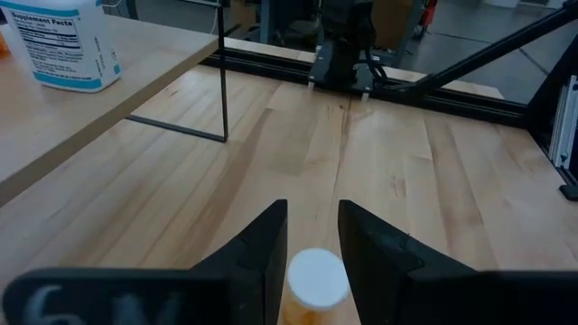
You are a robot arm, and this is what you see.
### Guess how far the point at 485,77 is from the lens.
Roughly 258.6 cm.

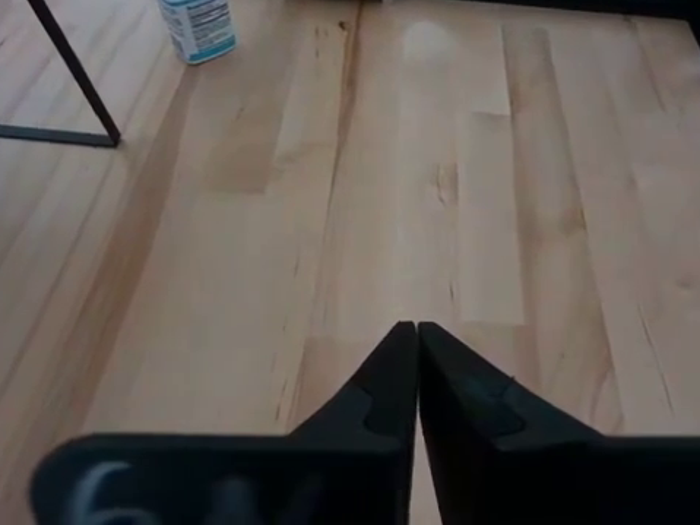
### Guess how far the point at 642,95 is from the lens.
Roughly 39.8 cm.

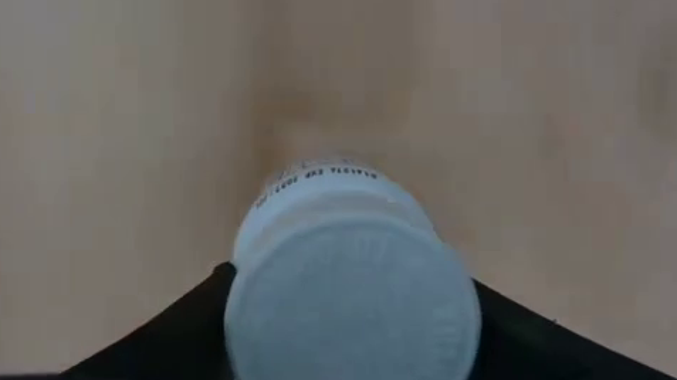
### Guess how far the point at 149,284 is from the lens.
Roughly 16.1 cm.

